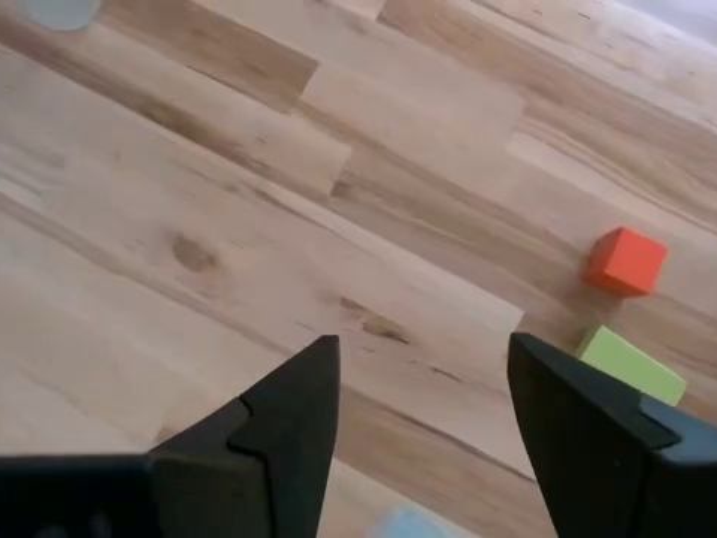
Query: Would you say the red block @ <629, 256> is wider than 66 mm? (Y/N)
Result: N
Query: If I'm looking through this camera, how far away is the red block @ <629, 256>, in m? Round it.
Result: approximately 0.28 m
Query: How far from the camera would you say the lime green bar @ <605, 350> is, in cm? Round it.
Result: approximately 28 cm
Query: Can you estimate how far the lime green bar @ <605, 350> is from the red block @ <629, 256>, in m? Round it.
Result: approximately 0.06 m
